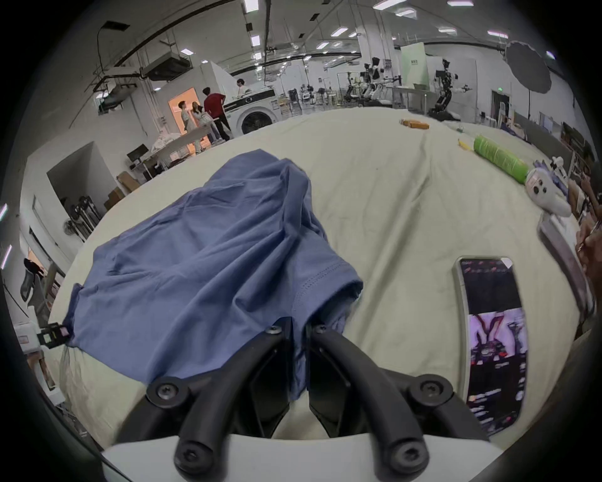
Tell which is farther away: point column 420, row 232 or point column 236, row 340. Answer in a sentence. -> Comparing point column 420, row 232 with point column 236, row 340, the object at greater depth is point column 420, row 232.
Measure the straight-line distance from point column 203, row 327 to point column 420, row 232. Answer in a sentence. -> Point column 203, row 327 and point column 420, row 232 are 21 cm apart.
Find which of point column 403, row 175 and point column 173, row 115 lies farther from the camera. Answer in a sentence. -> Between point column 403, row 175 and point column 173, row 115, the greater distance from the camera belongs to point column 173, row 115.
Estimate the real-world distance between point column 403, row 175 and point column 391, row 149. Answer in a sentence. -> The direct distance between point column 403, row 175 and point column 391, row 149 works out to 11 cm.
Depth of point column 203, row 327 from the viewer? Answer in a sentence. -> Relative to the camera, point column 203, row 327 sits at a depth of 11 cm.
What is the Euclidean distance between point column 236, row 340 and point column 168, row 119? Answer in a sentence. -> A string stretched from point column 236, row 340 to point column 168, row 119 would measure 788 cm.
Which lies at a shorter distance from the camera: point column 391, row 149 or point column 168, row 119? Answer in a sentence. -> Point column 391, row 149 and point column 168, row 119 differ in depth, and the closer of them is point column 391, row 149.
